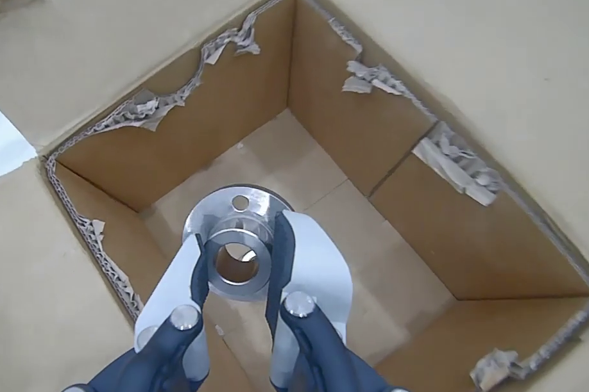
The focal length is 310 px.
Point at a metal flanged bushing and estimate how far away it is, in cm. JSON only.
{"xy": [232, 220], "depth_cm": 12.6}
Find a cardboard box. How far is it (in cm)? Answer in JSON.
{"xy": [443, 93], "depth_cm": 20.3}
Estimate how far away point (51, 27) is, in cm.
20.3
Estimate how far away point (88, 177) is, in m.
0.263
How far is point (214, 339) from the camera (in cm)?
30.4
